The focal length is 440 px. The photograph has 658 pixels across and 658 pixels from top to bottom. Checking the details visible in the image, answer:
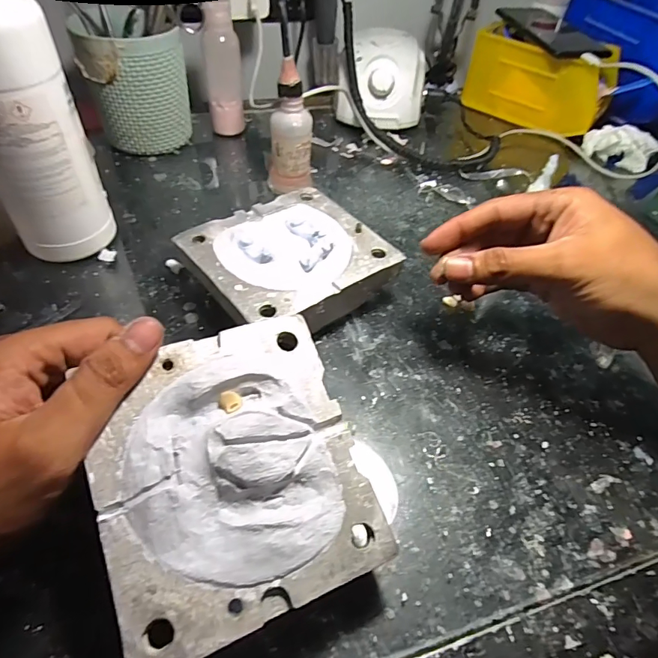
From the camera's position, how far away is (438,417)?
0.932 ft

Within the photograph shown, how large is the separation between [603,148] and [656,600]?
48.1cm

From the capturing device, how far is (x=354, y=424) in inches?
10.85

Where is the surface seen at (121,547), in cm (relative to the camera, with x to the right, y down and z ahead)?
(-8.0, 8.5, 17.2)

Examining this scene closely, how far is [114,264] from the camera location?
1.160 ft

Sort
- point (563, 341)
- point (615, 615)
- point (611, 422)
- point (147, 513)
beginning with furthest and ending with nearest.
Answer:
point (563, 341)
point (611, 422)
point (615, 615)
point (147, 513)

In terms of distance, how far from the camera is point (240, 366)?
0.213 m

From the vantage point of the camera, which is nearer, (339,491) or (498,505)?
(339,491)

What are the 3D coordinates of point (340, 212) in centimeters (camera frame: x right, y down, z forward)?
(0.9, -9.3, 35.3)

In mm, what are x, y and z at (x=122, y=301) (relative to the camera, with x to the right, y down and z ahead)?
(-152, -20, 326)

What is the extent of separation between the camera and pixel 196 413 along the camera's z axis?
206 millimetres

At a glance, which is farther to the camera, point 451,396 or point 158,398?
point 451,396

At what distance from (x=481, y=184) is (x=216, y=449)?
0.411 m

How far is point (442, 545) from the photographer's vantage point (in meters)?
0.233

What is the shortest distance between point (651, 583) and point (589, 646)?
52 millimetres

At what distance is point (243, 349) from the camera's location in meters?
0.219

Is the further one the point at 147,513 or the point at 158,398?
the point at 158,398

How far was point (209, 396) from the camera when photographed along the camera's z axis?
0.205 metres

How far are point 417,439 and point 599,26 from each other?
0.664m

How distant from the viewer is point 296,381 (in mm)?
219

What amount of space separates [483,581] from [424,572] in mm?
30

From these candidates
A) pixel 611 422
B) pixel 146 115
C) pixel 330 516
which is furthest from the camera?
pixel 146 115

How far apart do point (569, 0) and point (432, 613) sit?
75.8 centimetres
